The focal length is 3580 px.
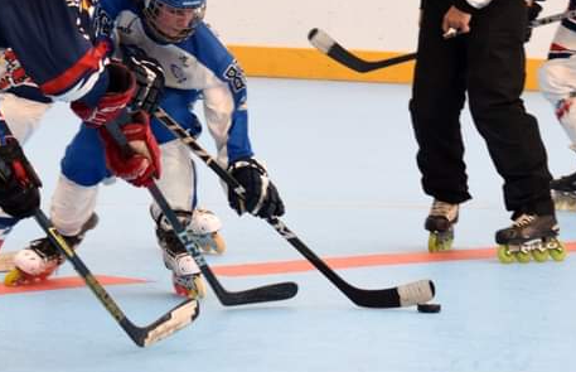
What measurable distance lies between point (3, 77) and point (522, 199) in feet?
5.83

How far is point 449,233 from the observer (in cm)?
1158

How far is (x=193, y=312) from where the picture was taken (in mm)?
8999

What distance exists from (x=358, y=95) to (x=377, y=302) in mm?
10945

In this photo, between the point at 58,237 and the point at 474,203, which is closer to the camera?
the point at 58,237

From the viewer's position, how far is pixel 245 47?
22560mm

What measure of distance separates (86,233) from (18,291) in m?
1.45

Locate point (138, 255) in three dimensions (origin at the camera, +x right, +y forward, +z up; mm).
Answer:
(-483, 11531, -223)

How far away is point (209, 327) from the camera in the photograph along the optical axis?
30.9 feet

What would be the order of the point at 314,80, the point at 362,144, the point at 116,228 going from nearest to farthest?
the point at 116,228
the point at 362,144
the point at 314,80

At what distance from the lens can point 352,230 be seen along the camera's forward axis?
12326mm

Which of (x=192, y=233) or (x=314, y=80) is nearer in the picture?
(x=192, y=233)

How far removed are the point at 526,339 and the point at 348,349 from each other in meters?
0.49

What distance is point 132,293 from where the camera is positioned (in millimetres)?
10329

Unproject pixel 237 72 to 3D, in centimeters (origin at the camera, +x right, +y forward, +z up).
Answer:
(-14, 998, 32)

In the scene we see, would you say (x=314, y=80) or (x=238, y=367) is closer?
(x=238, y=367)

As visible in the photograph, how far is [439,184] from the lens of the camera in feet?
38.5

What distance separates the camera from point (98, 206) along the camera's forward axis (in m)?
13.5

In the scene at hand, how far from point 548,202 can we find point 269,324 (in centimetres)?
215

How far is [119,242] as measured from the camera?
39.3 ft

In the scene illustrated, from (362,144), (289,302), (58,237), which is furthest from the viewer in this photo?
(362,144)

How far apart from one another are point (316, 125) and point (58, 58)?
943cm

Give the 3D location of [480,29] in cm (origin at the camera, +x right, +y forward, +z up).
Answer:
(62, 1149, 50)
